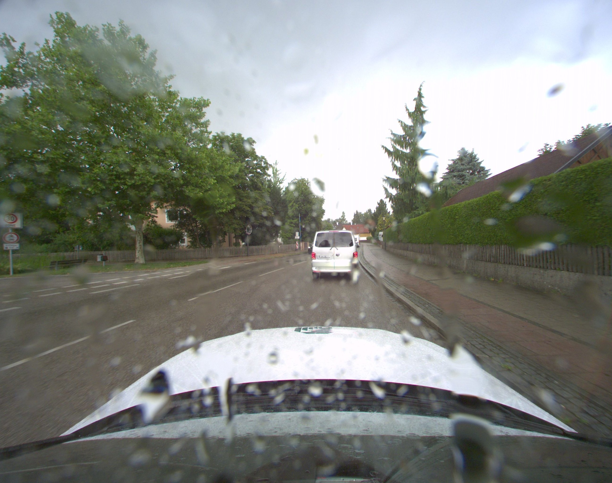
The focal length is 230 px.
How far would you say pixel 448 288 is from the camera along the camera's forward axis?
606 cm

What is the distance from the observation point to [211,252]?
68.9 feet

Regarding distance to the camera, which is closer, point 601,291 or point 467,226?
point 601,291

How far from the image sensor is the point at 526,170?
9846 mm

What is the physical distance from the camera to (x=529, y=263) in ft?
19.0

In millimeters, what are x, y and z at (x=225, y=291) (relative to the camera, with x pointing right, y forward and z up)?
(-2681, 7203, -1592)

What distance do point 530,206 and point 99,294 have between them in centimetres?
1215

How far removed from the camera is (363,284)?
8058mm

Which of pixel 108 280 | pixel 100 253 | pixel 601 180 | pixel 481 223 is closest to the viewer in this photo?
pixel 601 180

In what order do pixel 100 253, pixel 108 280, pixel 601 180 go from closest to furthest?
pixel 601 180 → pixel 108 280 → pixel 100 253

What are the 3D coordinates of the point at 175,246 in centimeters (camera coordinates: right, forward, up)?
(-1300, 2215, -64)

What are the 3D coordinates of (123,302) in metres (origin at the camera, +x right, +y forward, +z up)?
(-5.01, 6.14, -1.65)

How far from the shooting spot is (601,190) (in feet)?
13.3

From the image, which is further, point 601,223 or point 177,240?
point 177,240

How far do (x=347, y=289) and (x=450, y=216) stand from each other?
17.4ft

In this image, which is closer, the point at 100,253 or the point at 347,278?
the point at 347,278

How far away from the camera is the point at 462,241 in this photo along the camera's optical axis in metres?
8.61

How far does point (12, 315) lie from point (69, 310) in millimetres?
968

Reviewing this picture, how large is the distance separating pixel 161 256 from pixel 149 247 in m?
2.10

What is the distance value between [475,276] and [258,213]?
16661 mm

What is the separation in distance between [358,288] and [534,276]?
4.36 m

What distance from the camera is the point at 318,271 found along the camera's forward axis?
341 inches

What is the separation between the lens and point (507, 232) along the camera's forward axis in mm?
6365
